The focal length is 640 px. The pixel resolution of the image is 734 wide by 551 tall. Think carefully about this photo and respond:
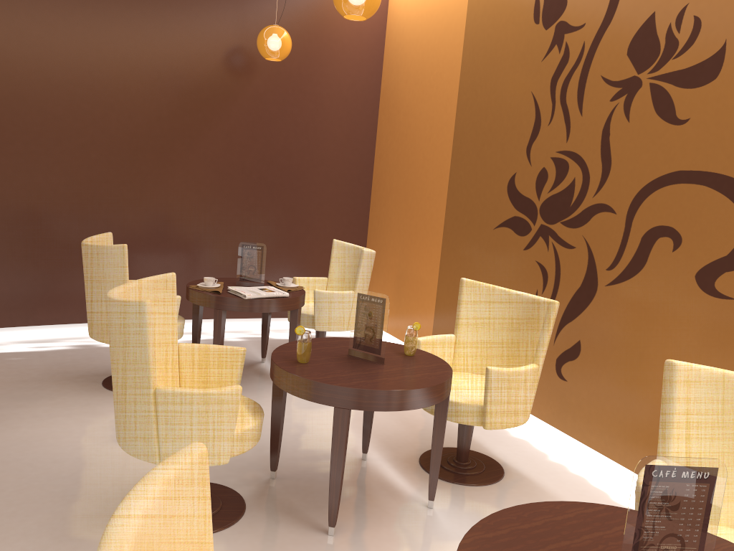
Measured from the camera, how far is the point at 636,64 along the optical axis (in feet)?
11.6

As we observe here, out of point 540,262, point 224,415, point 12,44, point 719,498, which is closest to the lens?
point 719,498

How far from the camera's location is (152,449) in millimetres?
2499

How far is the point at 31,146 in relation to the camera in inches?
200

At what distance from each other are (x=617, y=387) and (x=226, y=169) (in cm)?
398

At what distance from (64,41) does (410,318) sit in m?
3.70

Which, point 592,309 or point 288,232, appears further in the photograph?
point 288,232

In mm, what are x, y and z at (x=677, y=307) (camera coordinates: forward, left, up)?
(3241, -1584, -163)

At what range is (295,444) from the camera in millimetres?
3672

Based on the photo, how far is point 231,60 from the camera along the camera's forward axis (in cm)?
583

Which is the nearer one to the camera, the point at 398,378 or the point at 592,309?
the point at 398,378

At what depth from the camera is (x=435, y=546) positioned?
275 centimetres

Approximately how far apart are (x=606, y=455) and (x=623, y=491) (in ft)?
0.78

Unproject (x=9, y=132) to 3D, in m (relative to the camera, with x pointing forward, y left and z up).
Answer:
(4.98, 2.80, 1.12)

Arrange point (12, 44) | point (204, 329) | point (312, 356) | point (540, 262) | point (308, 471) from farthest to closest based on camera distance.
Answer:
point (204, 329)
point (12, 44)
point (540, 262)
point (308, 471)
point (312, 356)

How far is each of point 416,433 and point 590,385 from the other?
110 cm

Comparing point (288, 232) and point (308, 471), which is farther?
point (288, 232)

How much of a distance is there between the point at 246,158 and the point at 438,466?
3.92m

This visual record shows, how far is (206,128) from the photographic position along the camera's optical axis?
5.82 meters

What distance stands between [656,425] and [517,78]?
8.19 feet

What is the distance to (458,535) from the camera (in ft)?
9.37

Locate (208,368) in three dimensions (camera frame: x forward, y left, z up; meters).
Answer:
(3.10, 0.77, -0.45)

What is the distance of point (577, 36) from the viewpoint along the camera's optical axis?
13.0 ft
